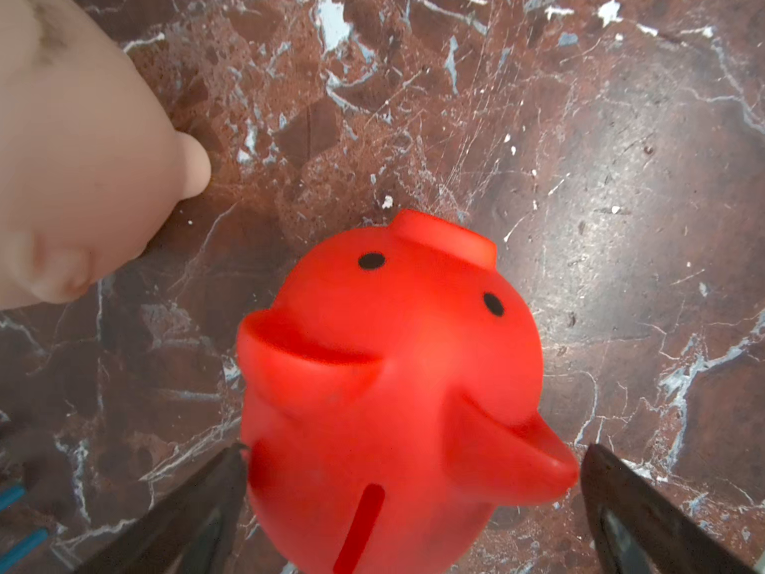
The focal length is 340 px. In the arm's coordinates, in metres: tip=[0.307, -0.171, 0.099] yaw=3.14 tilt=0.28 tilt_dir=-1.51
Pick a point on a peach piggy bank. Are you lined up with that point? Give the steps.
Peach piggy bank: pixel (66, 165)
Where the gripper would land: (416, 339)
Gap right in the picture ~ -0.100 m
Gap up in the picture ~ 0.079 m
Picture right, in the arm's axes = (cos(yaw), sin(yaw)) = (cos(3.14), sin(3.14)) = (-1.000, 0.002)
Picture up, in the arm's axes = (-sin(yaw), cos(yaw)) = (-0.002, -1.000)
Move = gap right * picture right + gap up * picture up = -0.100 * (-1.000, 0.002) + 0.079 * (-0.002, -1.000) = (0.100, -0.079) m
Goal = tip + move = (0.307, -0.171) + (0.100, -0.079) = (0.407, -0.250) m
Length of the move = sqrt(0.100**2 + (-0.079)**2) = 0.127 m
Lined up (within 0.02 m)? 0.127 >= 0.02, so no
